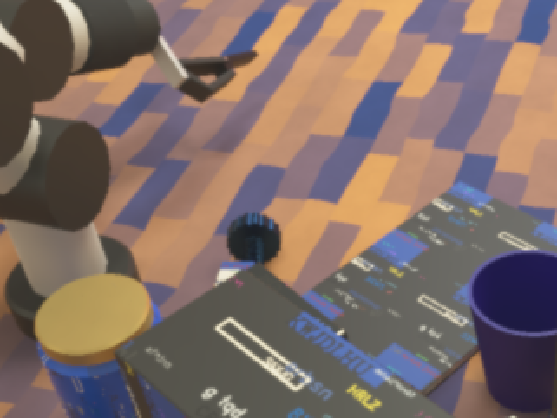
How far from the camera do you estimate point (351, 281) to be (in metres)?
0.820

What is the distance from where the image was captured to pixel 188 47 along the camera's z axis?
1209 millimetres

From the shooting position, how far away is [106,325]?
25.83 inches

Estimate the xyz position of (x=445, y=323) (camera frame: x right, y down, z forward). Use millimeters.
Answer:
(132, 91, 765)

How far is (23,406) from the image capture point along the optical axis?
77.4 cm

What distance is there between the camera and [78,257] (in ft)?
2.634

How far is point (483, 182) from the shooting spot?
920 mm

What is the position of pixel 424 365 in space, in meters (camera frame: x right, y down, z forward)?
(0.111, 0.119, 0.733)

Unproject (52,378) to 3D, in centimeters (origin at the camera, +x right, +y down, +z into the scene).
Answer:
(-15.2, 11.6, 66.9)

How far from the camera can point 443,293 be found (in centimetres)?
79.3

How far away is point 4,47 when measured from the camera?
667 millimetres

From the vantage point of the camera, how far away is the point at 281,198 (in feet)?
3.096
